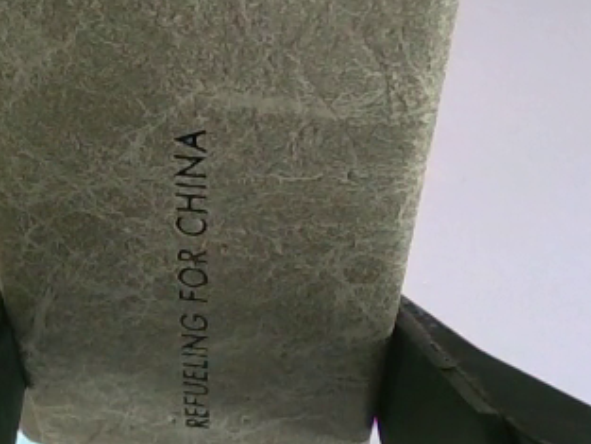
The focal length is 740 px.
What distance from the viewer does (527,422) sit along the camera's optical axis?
0.084 metres

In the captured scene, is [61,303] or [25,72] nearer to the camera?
[25,72]

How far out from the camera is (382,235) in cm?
10.5

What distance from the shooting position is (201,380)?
126mm

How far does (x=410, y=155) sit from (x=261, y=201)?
0.068 ft

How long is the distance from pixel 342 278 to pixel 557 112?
1.935ft

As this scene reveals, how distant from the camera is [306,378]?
0.125 meters

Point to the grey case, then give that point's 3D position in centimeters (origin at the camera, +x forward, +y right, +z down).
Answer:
(189, 99), at (9.1, -1.3, -1.5)

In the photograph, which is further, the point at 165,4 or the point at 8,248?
the point at 8,248

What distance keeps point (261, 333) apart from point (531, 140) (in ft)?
1.935

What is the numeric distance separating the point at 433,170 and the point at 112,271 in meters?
0.601

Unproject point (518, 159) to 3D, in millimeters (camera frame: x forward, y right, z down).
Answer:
(669, 194, -55)

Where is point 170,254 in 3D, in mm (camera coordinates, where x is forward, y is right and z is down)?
(108, -18, 5)

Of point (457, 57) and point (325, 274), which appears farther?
point (457, 57)

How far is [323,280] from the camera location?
11.1 cm

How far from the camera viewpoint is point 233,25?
84 millimetres

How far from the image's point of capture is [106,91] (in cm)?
9.1

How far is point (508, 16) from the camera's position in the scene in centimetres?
63.0
